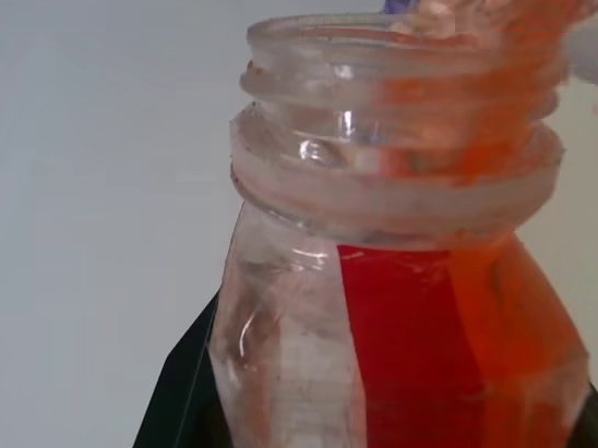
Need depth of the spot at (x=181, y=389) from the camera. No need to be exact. 7 cm
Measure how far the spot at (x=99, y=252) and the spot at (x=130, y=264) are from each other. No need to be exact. 4 cm
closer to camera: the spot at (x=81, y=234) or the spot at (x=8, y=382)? The spot at (x=8, y=382)
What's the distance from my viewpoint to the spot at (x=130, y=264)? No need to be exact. 43 cm
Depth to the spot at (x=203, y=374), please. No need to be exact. 7 cm
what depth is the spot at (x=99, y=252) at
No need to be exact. 44 cm
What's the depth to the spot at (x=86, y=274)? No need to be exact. 43 cm
